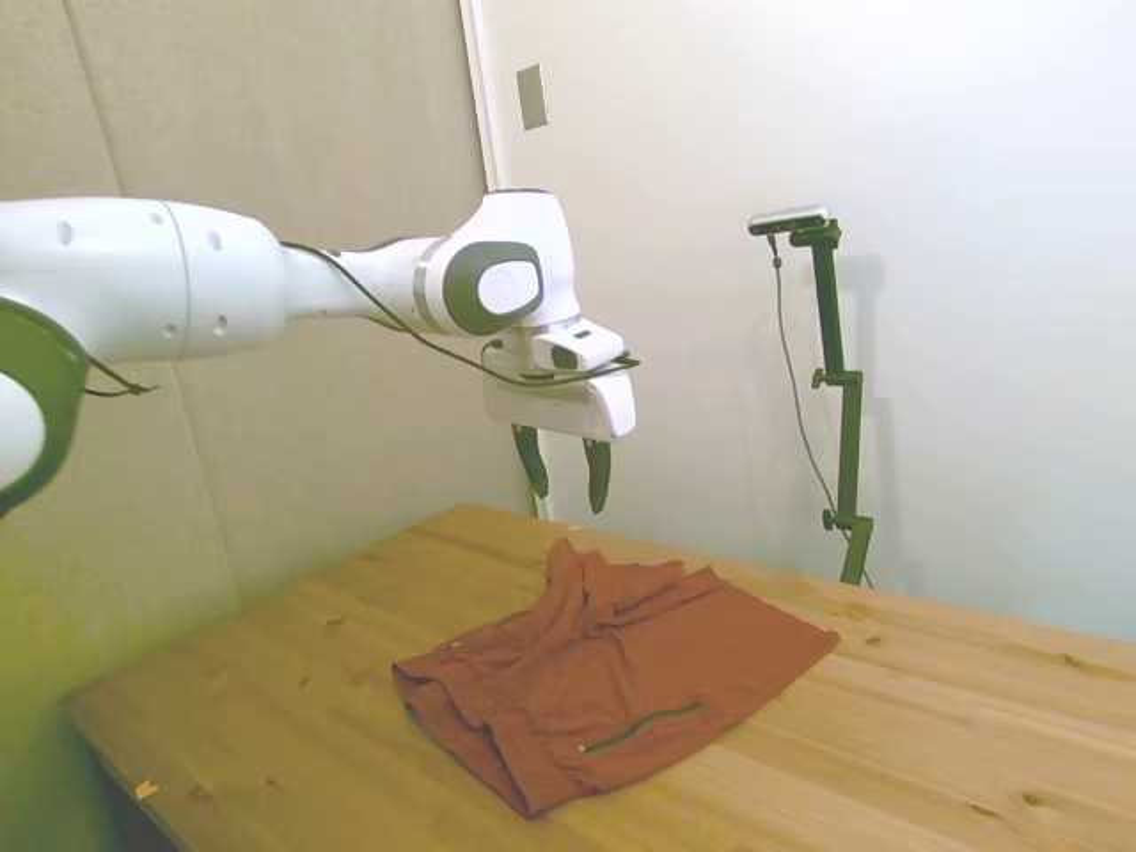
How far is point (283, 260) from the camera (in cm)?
49.9
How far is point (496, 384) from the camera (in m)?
0.800
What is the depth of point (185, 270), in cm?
44.9
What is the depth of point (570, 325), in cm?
70.7
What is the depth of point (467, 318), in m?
0.618
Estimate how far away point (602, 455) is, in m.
0.751
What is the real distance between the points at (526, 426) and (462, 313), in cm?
21.8
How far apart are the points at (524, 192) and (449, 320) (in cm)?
14.5
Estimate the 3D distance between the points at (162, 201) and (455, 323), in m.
0.240
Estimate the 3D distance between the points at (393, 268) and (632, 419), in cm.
27.8
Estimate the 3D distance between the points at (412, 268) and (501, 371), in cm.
18.0
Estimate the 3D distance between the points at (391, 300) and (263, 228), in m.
0.186
